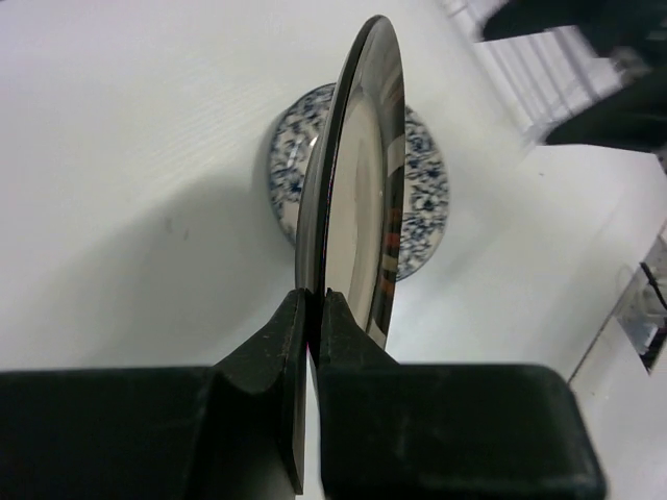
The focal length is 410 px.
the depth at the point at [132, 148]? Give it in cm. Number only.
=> 34.9
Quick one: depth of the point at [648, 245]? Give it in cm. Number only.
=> 69.7
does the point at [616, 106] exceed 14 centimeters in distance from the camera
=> Yes
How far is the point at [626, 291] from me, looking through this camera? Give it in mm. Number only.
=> 652
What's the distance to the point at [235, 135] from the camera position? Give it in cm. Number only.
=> 38.9
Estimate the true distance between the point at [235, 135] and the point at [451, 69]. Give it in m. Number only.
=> 0.308
